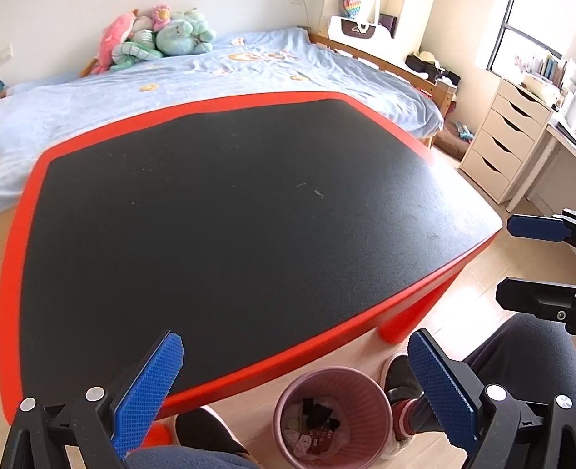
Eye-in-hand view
Quick one: depth of point x=206, y=196? Report lengths in millimetres.
About 324 millimeters from the camera.
Quick one: depth of point x=325, y=422? Report lengths in millimetres.
About 525 millimeters from the camera.
Quick one: depth of point x=416, y=191? Report lengths in millimetres.
About 385 millimeters from the camera.
Quick one: depth of point x=335, y=253? Report lengths in millimetres.
About 287 millimeters from the camera.
